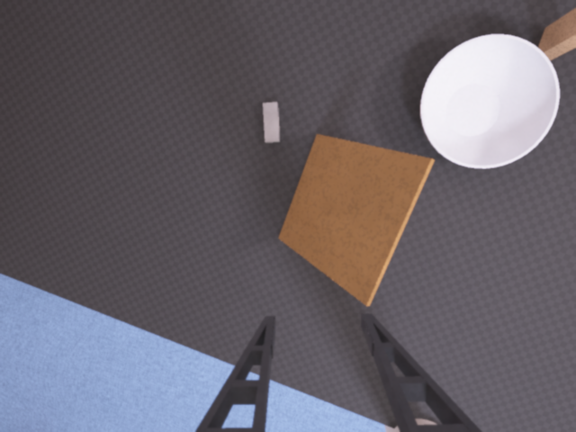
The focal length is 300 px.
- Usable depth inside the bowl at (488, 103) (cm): 3.7
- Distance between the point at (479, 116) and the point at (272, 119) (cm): 26.7
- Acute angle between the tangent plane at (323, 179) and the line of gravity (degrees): 43
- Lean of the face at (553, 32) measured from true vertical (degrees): 0
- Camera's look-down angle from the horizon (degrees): 79
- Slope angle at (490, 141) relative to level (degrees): 29
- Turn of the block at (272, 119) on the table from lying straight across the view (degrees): 87
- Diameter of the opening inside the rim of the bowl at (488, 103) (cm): 14.3
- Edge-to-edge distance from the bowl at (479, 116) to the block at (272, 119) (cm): 17.9
